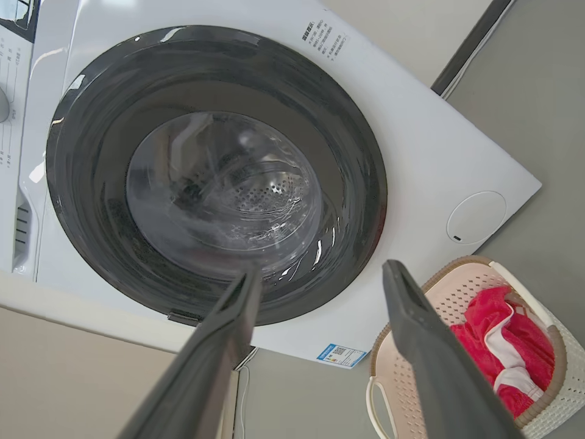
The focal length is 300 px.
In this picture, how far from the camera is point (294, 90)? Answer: around 397 mm
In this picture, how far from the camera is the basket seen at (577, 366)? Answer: around 263 mm
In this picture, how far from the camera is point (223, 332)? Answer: around 80 mm
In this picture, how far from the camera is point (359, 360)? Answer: around 732 mm
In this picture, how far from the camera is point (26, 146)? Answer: around 461 mm
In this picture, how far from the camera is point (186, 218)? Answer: around 535 mm
